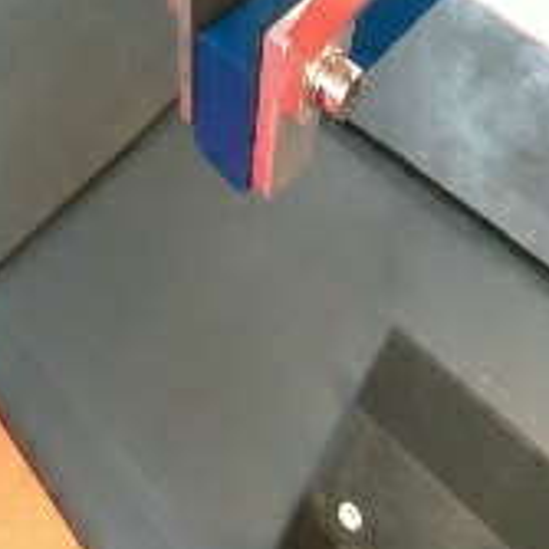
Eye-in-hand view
nearer to lens (the surface at (264, 228) / the surface at (77, 435)):
The surface at (77, 435)
the surface at (359, 373) depth:
32.2 centimeters
sensor-to-surface at (524, 277) distance:
37.3 centimeters
estimated 3D distance, the surface at (524, 277) to the surface at (452, 534):
15.6 centimeters
the surface at (452, 534) depth from viewpoint:
28.3 centimeters
estimated depth of the surface at (113, 172):
35.9 centimeters
